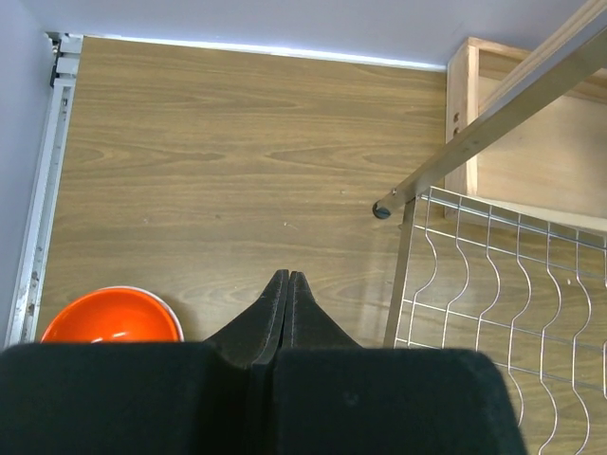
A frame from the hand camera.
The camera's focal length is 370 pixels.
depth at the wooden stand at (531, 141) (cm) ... 51
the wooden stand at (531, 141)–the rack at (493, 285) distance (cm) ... 22
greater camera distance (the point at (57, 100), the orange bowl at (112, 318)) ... point at (57, 100)
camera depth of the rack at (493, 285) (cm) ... 46
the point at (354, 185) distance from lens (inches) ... 18
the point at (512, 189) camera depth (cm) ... 49
